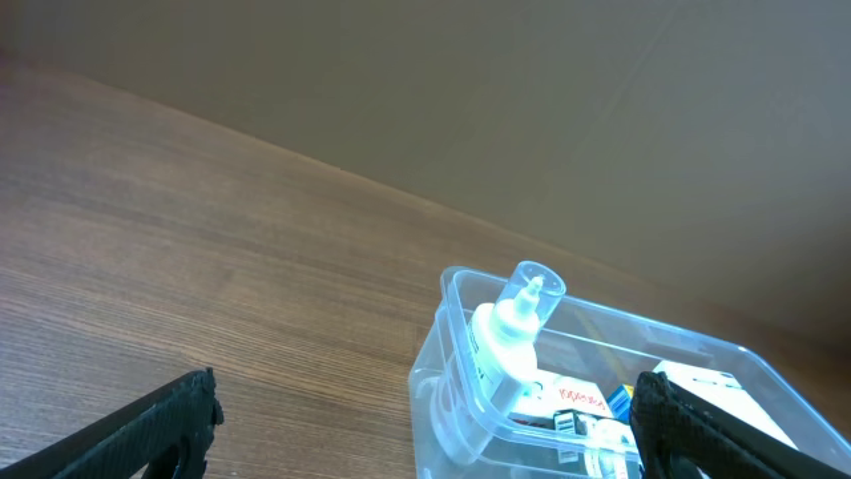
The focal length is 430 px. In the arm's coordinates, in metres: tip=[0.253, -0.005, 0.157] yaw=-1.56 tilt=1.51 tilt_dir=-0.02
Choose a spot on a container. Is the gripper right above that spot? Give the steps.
Container: pixel (446, 366)
Spot straight below the gripper: below the image
Gap right in the image ≈ 0.056 m
Gap up in the image ≈ 0.121 m
Image right, in the arm's axes = (cos(yaw), sin(yaw)) = (cos(-1.56), sin(-1.56)) = (0.011, -1.000)
Image up, in the arm's axes = (-sin(yaw), cos(yaw)) = (1.000, 0.011)
Move = gap right × image right + gap up × image up = 0.056 × (0.011, -1.000) + 0.121 × (1.000, 0.011) = (0.122, -0.055) m
New position = tip + move = (0.253, -0.005) + (0.122, -0.055) = (0.375, -0.060) m
Distance to move = √(0.122² + (-0.055)²) = 0.134 m
Lined up (within 0.02 m)? 0.134 ≥ 0.02, so no
